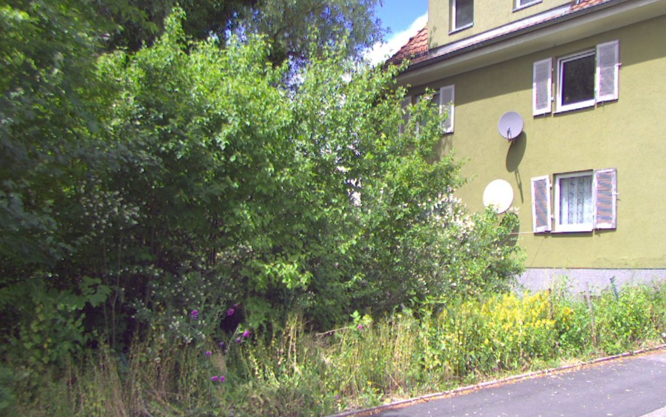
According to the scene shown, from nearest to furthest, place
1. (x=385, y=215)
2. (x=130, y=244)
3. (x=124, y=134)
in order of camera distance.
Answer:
(x=124, y=134), (x=130, y=244), (x=385, y=215)

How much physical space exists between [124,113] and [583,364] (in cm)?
692

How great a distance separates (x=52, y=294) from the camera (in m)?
5.31

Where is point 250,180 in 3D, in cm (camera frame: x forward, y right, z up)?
(644, -89, 28)

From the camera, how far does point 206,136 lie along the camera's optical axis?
645 cm

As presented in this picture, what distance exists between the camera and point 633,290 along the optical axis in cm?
1093

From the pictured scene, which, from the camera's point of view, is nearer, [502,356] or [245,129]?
[245,129]

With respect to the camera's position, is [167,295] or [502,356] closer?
[167,295]

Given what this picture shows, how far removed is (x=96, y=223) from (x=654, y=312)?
33.3 feet

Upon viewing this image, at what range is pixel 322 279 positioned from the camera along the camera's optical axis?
7223 mm

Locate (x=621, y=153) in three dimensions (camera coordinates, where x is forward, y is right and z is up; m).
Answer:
(13.39, 6.28, 1.14)

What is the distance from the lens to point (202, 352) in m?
5.83

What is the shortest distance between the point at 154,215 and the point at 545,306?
6.05 metres

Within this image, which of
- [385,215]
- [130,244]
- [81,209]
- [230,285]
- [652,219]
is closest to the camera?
[81,209]

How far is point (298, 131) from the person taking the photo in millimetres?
7048

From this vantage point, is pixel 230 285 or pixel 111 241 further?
pixel 230 285

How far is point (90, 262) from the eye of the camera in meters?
6.04

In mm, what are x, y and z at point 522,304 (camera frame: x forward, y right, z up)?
(8579, 2707, -1325)

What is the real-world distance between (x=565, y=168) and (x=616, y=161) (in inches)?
45.7

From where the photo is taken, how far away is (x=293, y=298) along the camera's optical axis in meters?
6.89

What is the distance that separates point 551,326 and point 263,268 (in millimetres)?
4797

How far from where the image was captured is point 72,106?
5.46m

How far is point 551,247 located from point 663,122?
3449 mm
